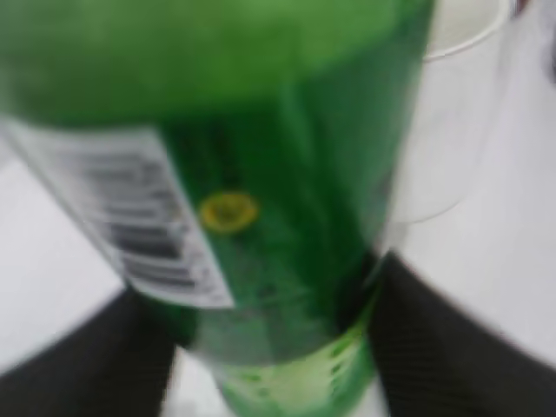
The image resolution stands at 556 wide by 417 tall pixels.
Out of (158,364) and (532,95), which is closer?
(158,364)

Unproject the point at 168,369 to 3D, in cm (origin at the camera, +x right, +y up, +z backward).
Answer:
(-2.4, -3.7, -9.0)

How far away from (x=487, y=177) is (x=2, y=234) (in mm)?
222

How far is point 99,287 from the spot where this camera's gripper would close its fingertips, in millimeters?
93

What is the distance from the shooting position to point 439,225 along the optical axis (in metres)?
0.165

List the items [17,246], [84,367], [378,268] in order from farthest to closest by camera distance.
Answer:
1. [17,246]
2. [378,268]
3. [84,367]

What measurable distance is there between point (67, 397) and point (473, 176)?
0.536ft

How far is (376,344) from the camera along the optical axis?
0.313ft

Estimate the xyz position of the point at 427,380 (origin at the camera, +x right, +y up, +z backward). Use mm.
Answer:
(23, -29, -66)

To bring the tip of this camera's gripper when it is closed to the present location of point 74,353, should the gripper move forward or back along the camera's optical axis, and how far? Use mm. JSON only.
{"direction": "back", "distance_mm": 49}

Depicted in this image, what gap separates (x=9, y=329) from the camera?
0.567ft

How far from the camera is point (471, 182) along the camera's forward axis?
17.4 centimetres

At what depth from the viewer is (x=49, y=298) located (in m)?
0.179

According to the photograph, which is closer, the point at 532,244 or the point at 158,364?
the point at 158,364

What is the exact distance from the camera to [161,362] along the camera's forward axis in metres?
0.085

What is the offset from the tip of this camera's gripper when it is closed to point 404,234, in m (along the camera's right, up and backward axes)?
(0.049, 0.009, -0.044)

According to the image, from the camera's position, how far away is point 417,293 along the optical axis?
0.308ft

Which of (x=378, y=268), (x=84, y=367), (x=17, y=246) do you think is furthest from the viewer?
(x=17, y=246)

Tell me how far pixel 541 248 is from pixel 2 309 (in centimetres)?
21.2

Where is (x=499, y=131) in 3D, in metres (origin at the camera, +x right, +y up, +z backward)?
(0.096, 0.027, -0.188)

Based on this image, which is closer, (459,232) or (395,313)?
(395,313)

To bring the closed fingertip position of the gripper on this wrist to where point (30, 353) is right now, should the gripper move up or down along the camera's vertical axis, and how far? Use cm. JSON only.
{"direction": "down", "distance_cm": 3.6}

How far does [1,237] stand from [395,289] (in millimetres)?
194

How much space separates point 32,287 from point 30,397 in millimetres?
144

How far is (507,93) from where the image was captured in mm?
201

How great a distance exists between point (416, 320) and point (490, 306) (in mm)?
76

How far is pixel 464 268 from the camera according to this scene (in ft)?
0.500
